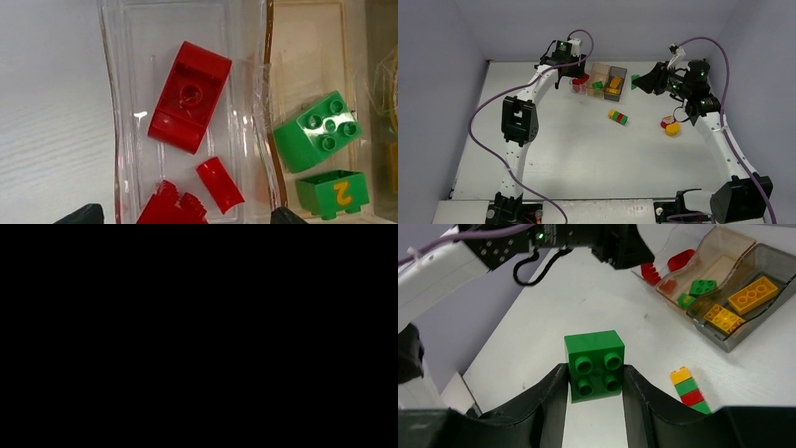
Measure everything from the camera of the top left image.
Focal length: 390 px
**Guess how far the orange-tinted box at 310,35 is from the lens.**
25.0 cm

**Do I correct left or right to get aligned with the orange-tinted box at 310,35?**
Right

